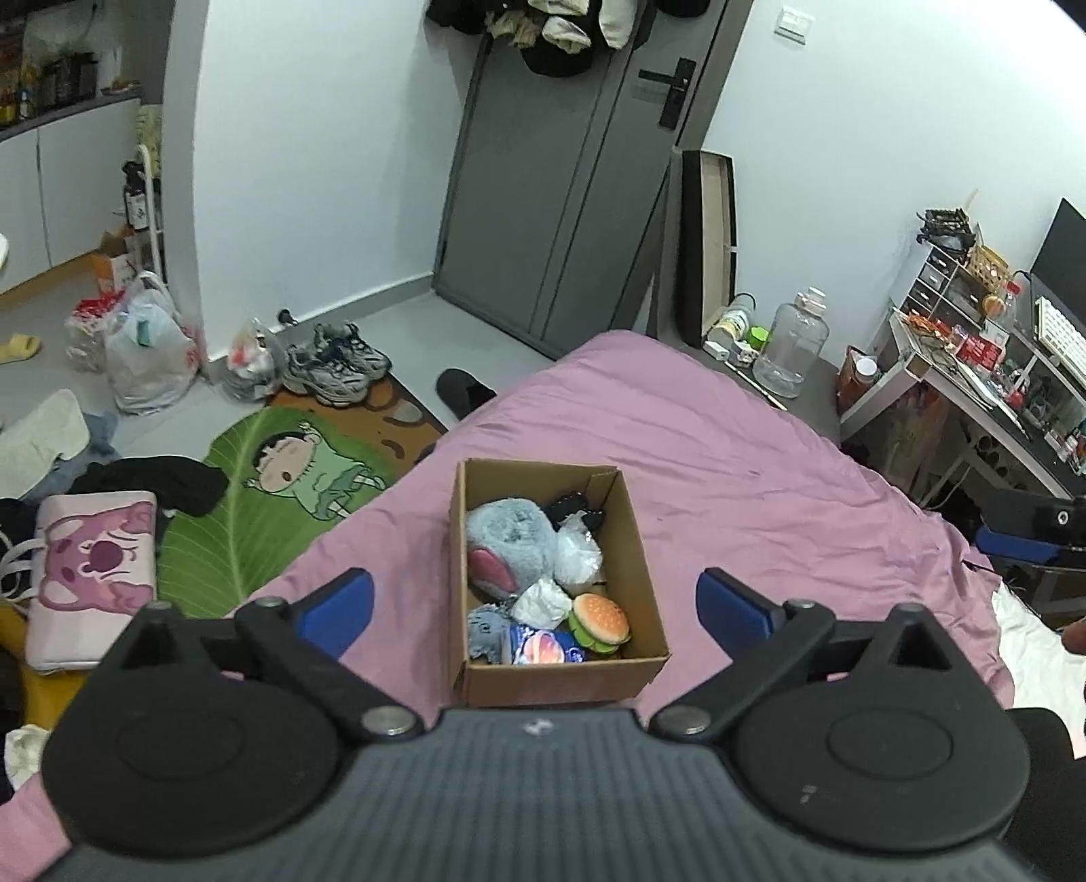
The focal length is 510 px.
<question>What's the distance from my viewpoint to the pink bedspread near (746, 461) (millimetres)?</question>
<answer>Approx. 697 mm</answer>
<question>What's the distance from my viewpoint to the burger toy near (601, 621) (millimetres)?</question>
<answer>Approx. 411 mm</answer>
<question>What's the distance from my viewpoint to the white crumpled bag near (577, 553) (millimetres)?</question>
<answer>Approx. 442 mm</answer>
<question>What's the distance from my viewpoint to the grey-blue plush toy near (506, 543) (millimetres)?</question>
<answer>Approx. 427 mm</answer>
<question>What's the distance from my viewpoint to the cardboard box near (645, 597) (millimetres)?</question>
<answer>Approx. 404 mm</answer>
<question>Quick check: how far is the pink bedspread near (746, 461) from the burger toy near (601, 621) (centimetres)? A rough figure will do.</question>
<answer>Approx. 40 cm</answer>
